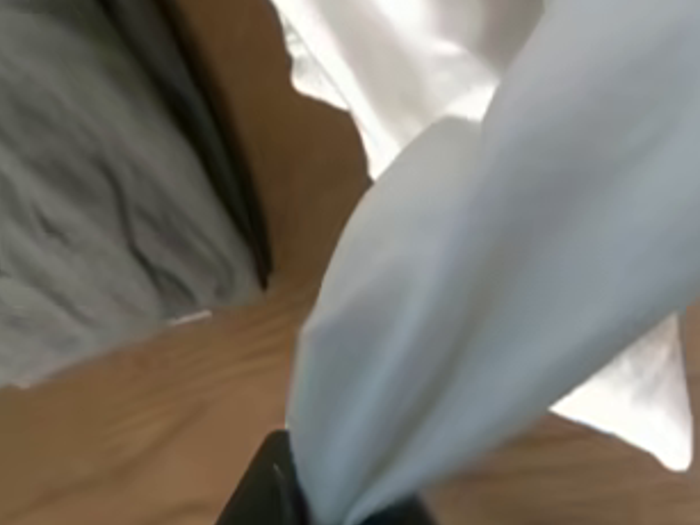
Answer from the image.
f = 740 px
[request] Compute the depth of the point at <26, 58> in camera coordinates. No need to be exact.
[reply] I'd estimate 10 inches.
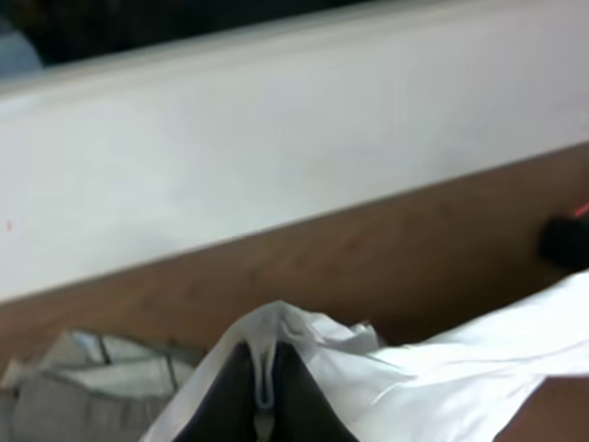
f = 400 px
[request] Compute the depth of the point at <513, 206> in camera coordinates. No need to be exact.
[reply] I'd estimate 33 inches.
